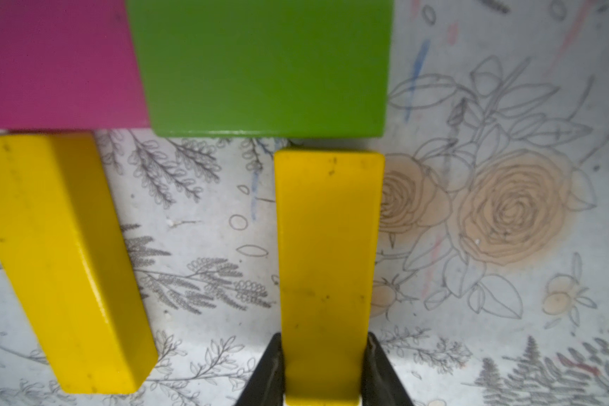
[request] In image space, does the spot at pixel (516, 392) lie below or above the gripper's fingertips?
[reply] Below
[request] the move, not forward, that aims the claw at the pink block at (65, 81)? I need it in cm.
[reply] Left by 6.4 cm, up by 8.8 cm
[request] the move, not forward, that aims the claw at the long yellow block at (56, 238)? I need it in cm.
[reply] Left by 8.3 cm, up by 4.8 cm
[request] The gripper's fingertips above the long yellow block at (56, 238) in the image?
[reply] No
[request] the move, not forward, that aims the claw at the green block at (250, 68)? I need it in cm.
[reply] Left by 1.8 cm, up by 9.1 cm
